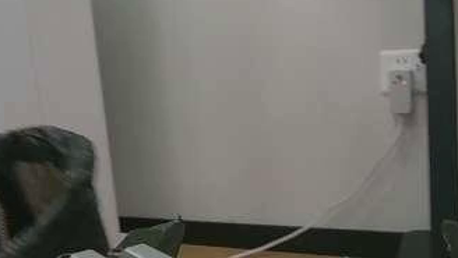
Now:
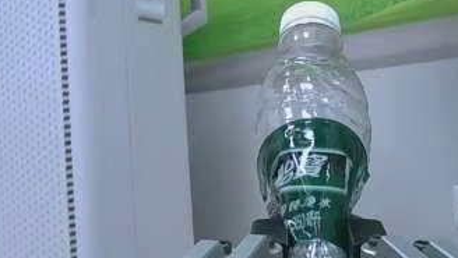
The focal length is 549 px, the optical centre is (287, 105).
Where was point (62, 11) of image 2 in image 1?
out of view
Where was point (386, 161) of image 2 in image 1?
[312, 28]
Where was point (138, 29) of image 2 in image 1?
out of view
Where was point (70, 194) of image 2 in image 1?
out of view
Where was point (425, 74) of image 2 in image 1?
out of view
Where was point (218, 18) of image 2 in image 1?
out of view
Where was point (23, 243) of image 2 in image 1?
out of view
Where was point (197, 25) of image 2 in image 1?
out of view
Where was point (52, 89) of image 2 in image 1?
out of view
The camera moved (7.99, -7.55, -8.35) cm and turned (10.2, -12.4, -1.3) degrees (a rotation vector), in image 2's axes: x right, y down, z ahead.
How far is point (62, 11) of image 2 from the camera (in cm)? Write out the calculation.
Match in image 1: out of view, so can't triangulate
Depth ≈ 93.5 cm
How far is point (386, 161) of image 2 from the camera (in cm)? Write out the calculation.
Match in image 1: (312, 28)
Lens distortion: small
Without the rotation = (312, 28) rotated by (-10.2, 12.4, 1.3) degrees = (434, 128)
Shift in x = 434 − 386 = 48 px
Pixels from centre = 434 − 287 = 147 px
Depth = (focal length × move right − pixels from centre × move ahead) / shift = (549 × 7.99 − 147 × (-8.35)) / 48 = (4386.51 − (-1227.45)) / 48 = 5613.96 / 48 = 117.0 cm
